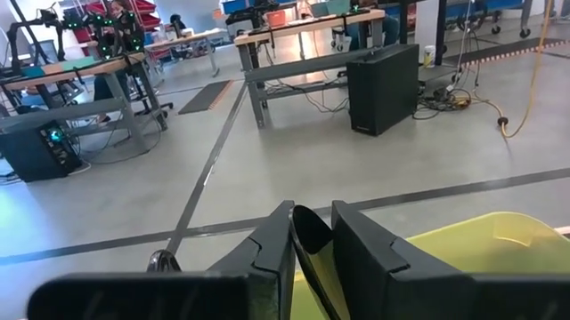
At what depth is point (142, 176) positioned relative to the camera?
2284mm

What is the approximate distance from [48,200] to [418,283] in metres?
2.88

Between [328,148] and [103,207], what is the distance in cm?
164.4

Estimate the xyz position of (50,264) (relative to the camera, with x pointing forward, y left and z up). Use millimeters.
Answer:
(1564, 1299, -558)

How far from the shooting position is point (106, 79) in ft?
8.00

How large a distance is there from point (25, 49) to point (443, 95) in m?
4.05

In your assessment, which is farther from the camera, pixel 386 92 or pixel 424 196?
pixel 386 92

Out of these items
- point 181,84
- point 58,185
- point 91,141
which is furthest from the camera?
point 181,84

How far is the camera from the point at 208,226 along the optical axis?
1.62 m

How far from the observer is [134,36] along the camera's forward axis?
9.788 ft

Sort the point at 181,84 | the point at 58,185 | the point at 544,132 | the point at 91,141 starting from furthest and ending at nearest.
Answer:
the point at 181,84, the point at 91,141, the point at 58,185, the point at 544,132

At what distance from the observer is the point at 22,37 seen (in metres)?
2.85

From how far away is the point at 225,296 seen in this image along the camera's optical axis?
1.38 inches

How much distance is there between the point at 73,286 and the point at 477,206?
1.69m

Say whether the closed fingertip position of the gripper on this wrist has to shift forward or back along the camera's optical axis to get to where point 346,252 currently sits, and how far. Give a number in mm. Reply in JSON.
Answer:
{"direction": "back", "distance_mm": 28}

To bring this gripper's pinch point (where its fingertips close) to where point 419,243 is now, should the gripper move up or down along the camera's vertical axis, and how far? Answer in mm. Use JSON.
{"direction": "down", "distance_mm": 31}

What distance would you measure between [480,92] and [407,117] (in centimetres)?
82.2

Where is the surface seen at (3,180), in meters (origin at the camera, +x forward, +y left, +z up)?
(2.730, 2.714, -0.165)

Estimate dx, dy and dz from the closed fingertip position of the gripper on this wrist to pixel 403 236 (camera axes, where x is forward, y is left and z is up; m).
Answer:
(1.221, -0.528, -0.325)

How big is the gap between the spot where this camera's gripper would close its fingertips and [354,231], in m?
0.03

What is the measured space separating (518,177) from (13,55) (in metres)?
4.10

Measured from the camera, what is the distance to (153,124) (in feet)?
10.90

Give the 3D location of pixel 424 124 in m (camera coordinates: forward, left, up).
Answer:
(2.244, -1.067, 0.303)

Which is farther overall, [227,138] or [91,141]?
[91,141]

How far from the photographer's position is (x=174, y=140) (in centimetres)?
283.6

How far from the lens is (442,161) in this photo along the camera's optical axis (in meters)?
1.79

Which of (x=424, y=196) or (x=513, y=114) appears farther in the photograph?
(x=513, y=114)
